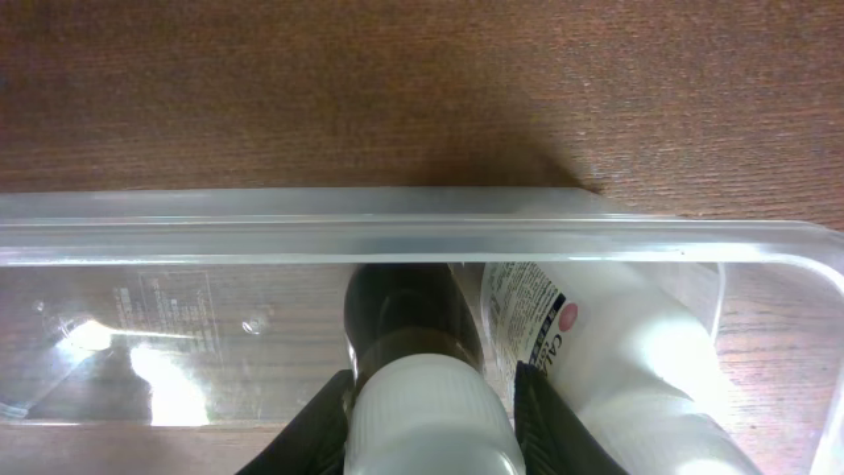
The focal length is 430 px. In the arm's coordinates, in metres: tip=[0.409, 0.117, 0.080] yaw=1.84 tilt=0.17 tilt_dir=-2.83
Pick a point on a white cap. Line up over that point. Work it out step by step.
White cap: pixel (422, 384)
Spot straight below the gripper: (420, 264)
Error right in the picture ≈ 0.002 m
Error up in the picture ≈ 0.014 m, after correcting for the viewing angle (in raw pixels, the point is below the landing spot)
Picture right, in the arm's axes = (cos(yaw), sin(yaw)) = (cos(1.84), sin(1.84)) = (-0.266, 0.964)
Picture up, in the arm's axes = (-sin(yaw), cos(yaw)) = (-0.964, -0.266)
Move = error right * picture right + error up * picture up = 0.002 * (-0.266, 0.964) + 0.014 * (-0.964, -0.266) = (-0.014, -0.002) m
Target = tip + move = (0.409, 0.117) + (-0.014, -0.002) = (0.395, 0.115) m
Distance to move = sqrt((-0.014)^2 + (-0.002)^2) = 0.014 m
Lined up before moving (within 0.02 m)? 0.014 < 0.02, so yes
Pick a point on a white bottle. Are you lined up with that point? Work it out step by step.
White bottle: pixel (620, 356)
Spot straight below the gripper: (420, 264)
Error right in the picture ≈ 0.039 m
Error up in the picture ≈ 0.016 m, after correcting for the viewing angle (in raw pixels, the point is below the landing spot)
Picture right, in the arm's axes = (cos(yaw), sin(yaw)) = (cos(1.84), sin(1.84)) = (-0.266, 0.964)
Picture up, in the arm's axes = (-sin(yaw), cos(yaw)) = (-0.964, -0.266)
Move = error right * picture right + error up * picture up = 0.039 * (-0.266, 0.964) + 0.016 * (-0.964, -0.266) = (-0.026, 0.033) m
Target = tip + move = (0.409, 0.117) + (-0.026, 0.033) = (0.383, 0.150) m
Distance to move = sqrt((-0.026)^2 + 0.033^2) = 0.042 m
Lined up (within 0.02 m)? 0.042 >= 0.02, so no
